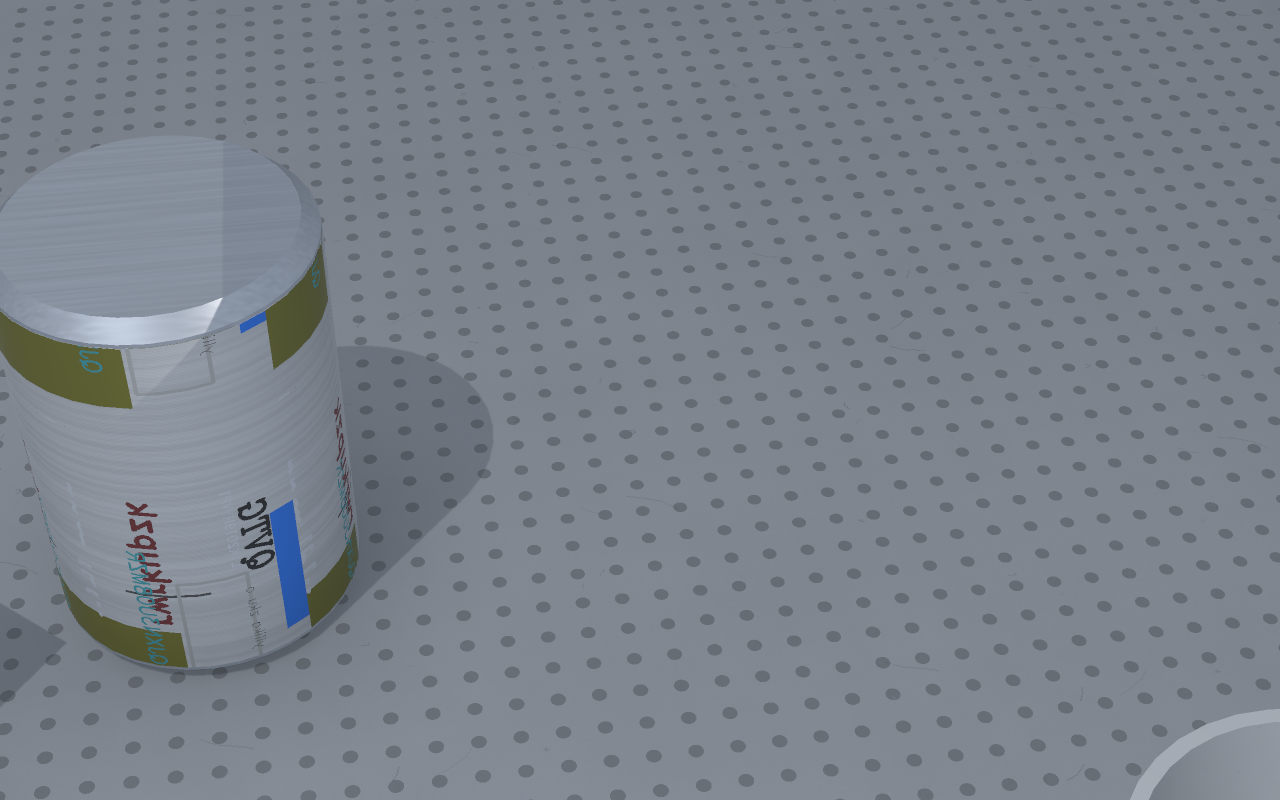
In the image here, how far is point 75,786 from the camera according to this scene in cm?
45.2

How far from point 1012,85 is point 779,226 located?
11.7 centimetres

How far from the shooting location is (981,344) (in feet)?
1.88

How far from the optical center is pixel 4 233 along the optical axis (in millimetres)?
426

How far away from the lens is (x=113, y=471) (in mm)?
430

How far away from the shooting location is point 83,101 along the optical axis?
26.02 inches

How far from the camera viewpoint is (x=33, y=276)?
415mm

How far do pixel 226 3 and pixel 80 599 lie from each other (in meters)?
0.30

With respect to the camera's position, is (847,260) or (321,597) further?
(847,260)

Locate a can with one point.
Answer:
(180, 397)

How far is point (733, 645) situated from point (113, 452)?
0.516 ft

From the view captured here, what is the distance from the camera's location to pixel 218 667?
0.47 metres

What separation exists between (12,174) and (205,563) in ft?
0.77

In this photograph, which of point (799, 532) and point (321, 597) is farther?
point (799, 532)

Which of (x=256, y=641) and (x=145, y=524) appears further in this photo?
(x=256, y=641)

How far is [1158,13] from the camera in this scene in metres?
0.71

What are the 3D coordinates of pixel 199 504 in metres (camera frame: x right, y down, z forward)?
(-0.098, 0.023, 0.438)

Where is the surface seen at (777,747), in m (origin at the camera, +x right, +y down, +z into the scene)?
(0.032, 0.082, 0.463)
